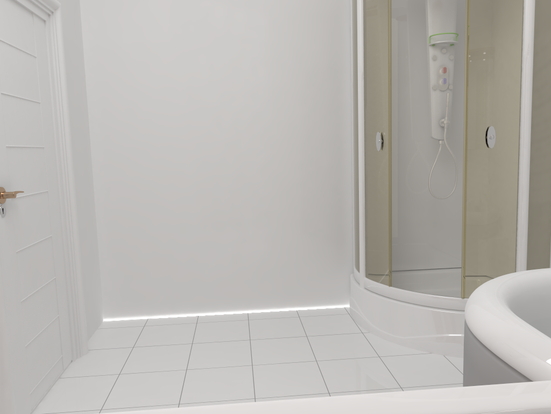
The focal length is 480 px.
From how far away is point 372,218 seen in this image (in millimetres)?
2785

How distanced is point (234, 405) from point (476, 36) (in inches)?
94.7

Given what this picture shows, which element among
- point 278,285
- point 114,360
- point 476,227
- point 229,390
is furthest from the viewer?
point 278,285

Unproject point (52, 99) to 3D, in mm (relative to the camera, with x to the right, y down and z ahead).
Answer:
(-1119, -539, 2394)

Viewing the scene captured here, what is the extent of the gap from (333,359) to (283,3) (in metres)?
2.17

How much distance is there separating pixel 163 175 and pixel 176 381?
1.34m

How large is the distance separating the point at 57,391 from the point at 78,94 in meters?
1.65

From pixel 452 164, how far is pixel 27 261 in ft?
8.54

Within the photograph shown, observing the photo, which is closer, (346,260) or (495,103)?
(495,103)

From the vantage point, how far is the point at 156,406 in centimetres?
208

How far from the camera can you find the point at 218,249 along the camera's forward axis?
3.19 metres

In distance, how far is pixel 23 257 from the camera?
2.03 metres

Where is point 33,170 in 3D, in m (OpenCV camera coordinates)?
(-1.10, -0.17, 2.16)

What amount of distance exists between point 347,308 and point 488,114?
5.19 feet

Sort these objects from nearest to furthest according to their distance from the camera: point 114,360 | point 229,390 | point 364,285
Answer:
point 229,390 → point 114,360 → point 364,285

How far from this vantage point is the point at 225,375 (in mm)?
2344

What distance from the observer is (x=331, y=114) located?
10.3ft

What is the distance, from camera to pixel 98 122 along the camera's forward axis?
3027 millimetres

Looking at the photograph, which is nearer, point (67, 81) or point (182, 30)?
point (67, 81)

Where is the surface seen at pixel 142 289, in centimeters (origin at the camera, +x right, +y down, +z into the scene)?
(-89, 55, 317)

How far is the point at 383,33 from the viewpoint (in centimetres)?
257

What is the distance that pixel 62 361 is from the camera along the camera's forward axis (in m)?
2.41

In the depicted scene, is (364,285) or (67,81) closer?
(67,81)
